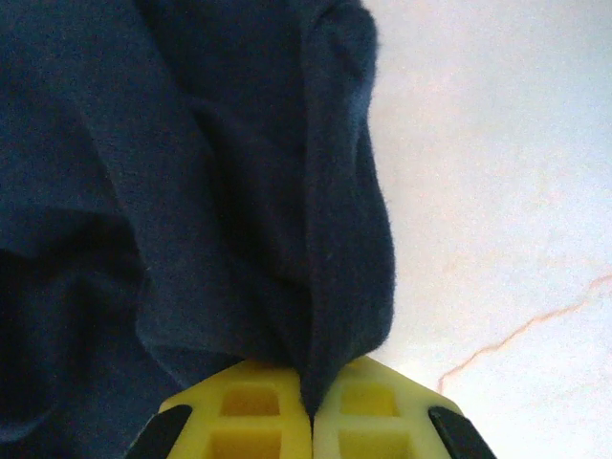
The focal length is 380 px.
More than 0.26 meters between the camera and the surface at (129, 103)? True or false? false
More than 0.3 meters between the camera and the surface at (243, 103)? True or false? false
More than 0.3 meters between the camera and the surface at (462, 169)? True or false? false
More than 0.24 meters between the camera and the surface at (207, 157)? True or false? false
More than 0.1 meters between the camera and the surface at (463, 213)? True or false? true
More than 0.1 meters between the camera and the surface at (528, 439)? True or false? true
